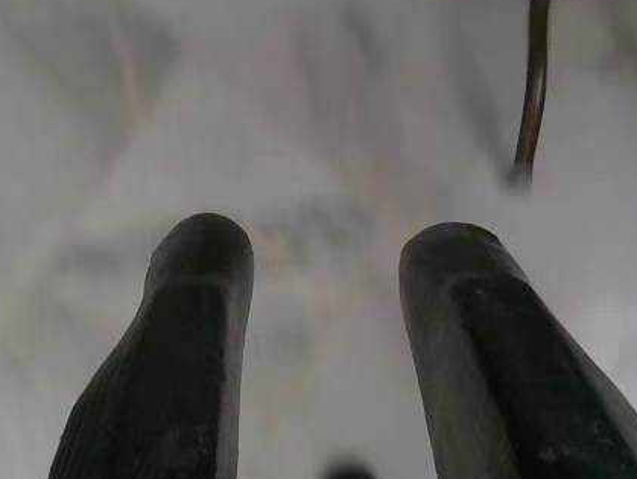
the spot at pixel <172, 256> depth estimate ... 8.8 cm
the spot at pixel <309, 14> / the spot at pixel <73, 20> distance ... 32.3 cm
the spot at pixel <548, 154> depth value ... 77.3 cm
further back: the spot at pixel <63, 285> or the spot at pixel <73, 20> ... the spot at pixel <73, 20>
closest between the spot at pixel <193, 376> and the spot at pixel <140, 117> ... the spot at pixel <193, 376>
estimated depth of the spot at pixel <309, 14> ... 82.9 cm
